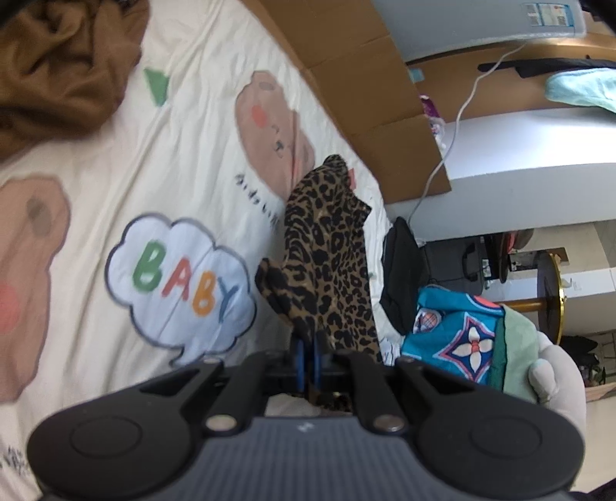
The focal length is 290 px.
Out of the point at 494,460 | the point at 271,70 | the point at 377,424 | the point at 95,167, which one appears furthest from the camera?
the point at 271,70

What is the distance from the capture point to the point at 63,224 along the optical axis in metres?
0.167

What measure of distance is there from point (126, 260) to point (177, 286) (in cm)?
5.9

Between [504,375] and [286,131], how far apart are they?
0.762 m

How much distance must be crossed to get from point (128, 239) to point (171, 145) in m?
0.113

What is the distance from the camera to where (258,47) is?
1.240 feet

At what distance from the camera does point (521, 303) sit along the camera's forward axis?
1.193 metres

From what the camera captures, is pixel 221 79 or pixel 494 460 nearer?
pixel 494 460

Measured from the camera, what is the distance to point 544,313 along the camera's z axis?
1150mm

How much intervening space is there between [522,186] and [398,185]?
1.208ft

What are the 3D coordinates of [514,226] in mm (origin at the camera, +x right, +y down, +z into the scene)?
(647, -140, 700)

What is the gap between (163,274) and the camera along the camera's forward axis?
246 mm

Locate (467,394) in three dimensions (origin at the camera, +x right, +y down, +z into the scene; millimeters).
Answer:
(46, 34, 65)

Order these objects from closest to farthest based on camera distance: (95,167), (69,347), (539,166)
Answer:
1. (69,347)
2. (95,167)
3. (539,166)

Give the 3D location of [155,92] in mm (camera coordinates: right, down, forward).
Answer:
(-162, -195, 234)

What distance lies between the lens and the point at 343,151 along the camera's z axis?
60.6cm

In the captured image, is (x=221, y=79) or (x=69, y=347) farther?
(x=221, y=79)

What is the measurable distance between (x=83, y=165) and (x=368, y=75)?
1.995 feet

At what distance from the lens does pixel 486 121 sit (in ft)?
2.373

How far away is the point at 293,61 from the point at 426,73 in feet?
1.574

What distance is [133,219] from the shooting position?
8.79 inches

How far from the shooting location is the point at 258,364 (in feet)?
0.325

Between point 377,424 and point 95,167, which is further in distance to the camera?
point 95,167
